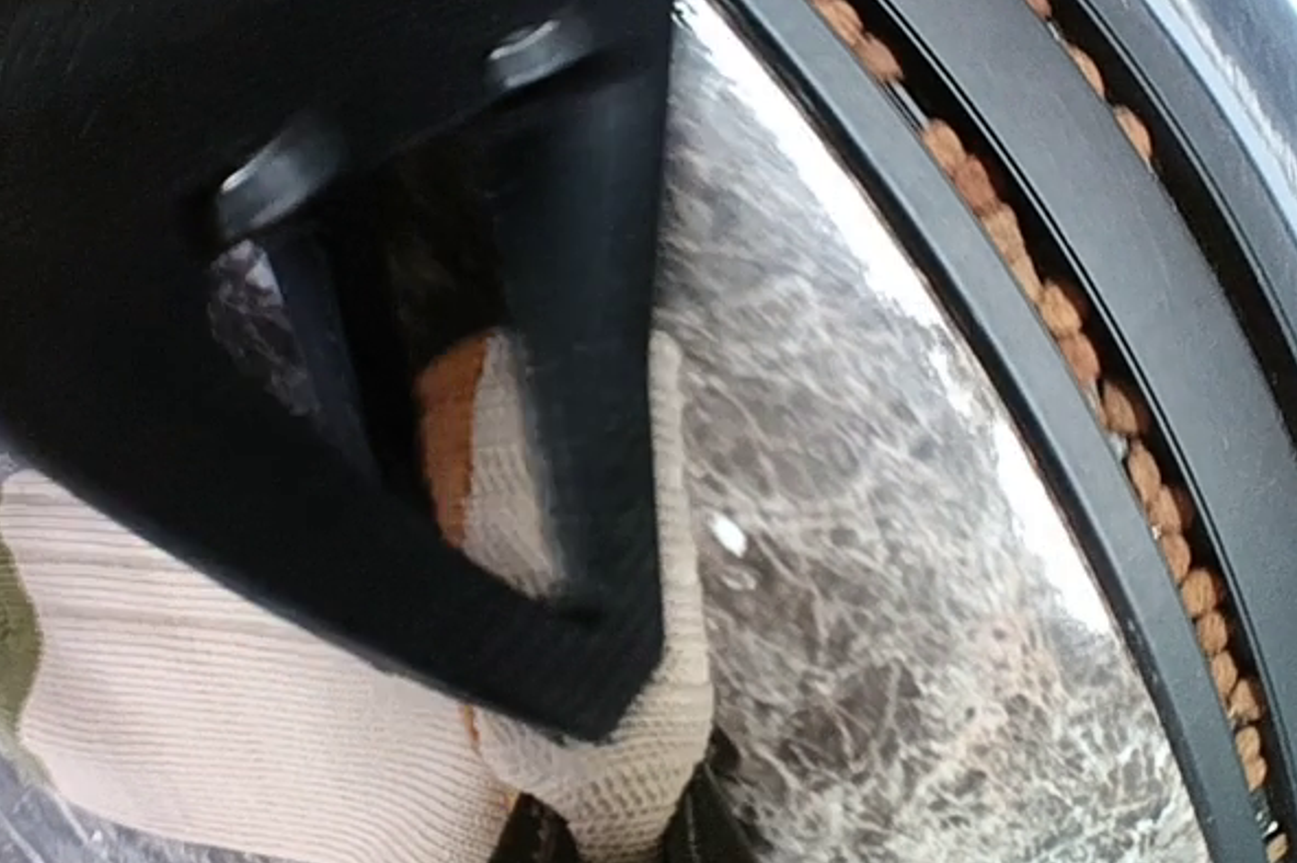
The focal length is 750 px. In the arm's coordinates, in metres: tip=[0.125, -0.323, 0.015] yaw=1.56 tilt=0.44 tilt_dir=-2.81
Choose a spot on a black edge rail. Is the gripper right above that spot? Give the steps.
Black edge rail: pixel (857, 114)
Going straight down, the gripper lands at: (631, 763)
Offset right in the picture ≈ 0.033 m
Offset up in the picture ≈ 0.092 m
Picture right, in the arm's axes = (cos(yaw), sin(yaw)) = (cos(1.56), sin(1.56)) = (0.011, 1.000)
Picture up, in the arm's axes = (-sin(yaw), cos(yaw)) = (-1.000, 0.011)
Move = offset right × picture right + offset up × picture up = 0.033 × (0.011, 1.000) + 0.092 × (-1.000, 0.011) = (-0.092, 0.034) m
Target = tip + move = (0.125, -0.323) + (-0.092, 0.034) = (0.033, -0.289) m
Distance to move = √((-0.092)² + 0.034²) = 0.098 m
Lined up (within 0.02 m)? 0.098 ≥ 0.02, so no
